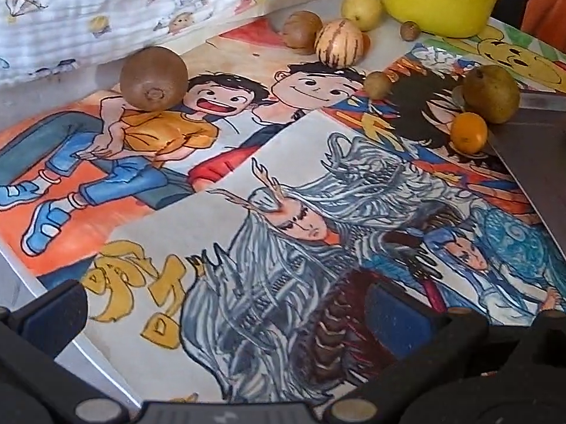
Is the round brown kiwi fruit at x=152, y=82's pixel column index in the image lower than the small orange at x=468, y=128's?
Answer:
Yes.
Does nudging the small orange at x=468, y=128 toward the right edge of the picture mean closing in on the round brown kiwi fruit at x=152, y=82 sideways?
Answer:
No.
